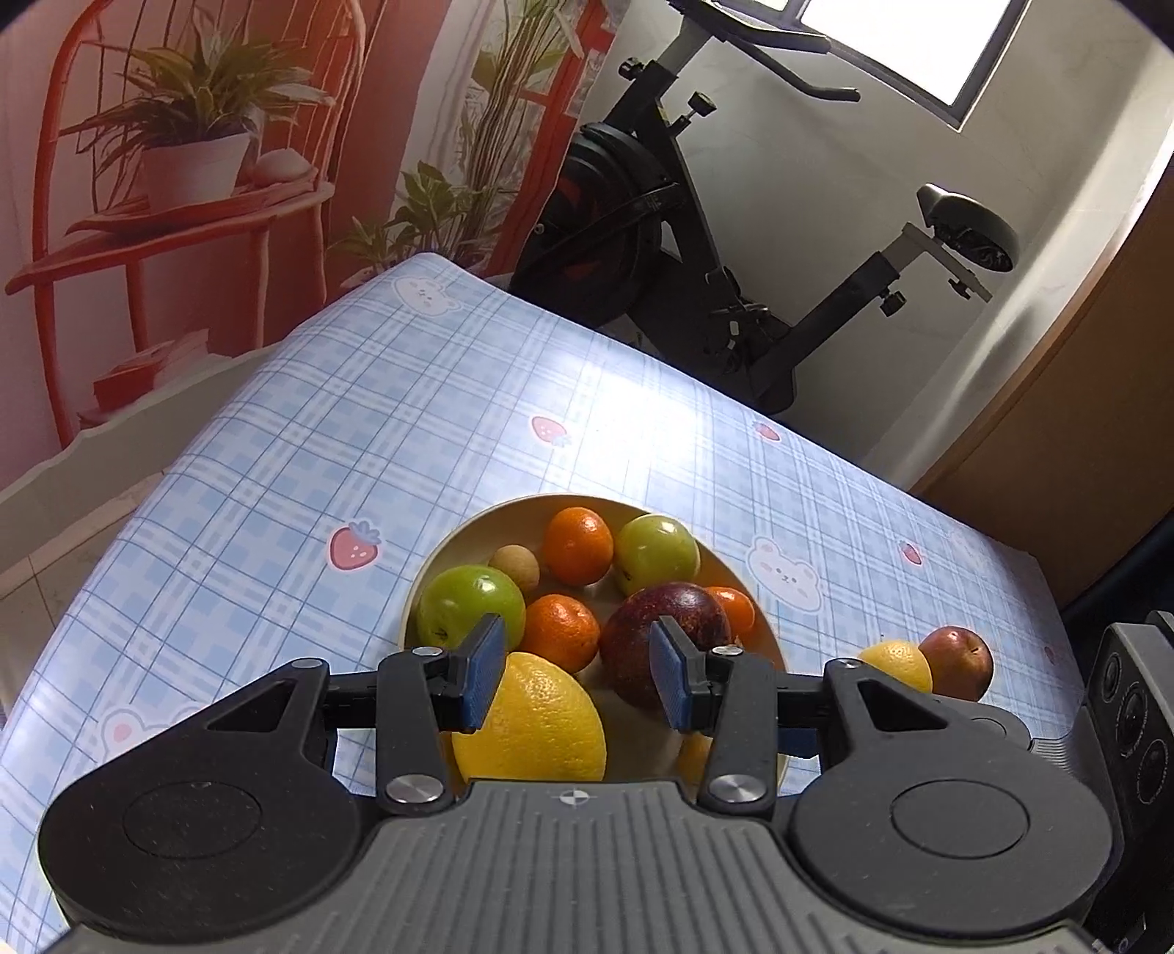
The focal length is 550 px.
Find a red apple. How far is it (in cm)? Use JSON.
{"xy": [960, 660], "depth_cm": 30.5}
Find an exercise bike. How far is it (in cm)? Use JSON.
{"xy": [593, 263], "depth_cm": 116.2}
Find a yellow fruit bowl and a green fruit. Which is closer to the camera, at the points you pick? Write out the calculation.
Yellow fruit bowl: at (642, 746), depth ~ 23.8 cm
Green fruit: at (658, 551), depth ~ 27.8 cm
Compare the depths: 23.8 < 27.8
Answer: yellow fruit bowl
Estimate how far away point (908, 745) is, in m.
0.06
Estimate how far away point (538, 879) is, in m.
0.04
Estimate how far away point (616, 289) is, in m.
1.17
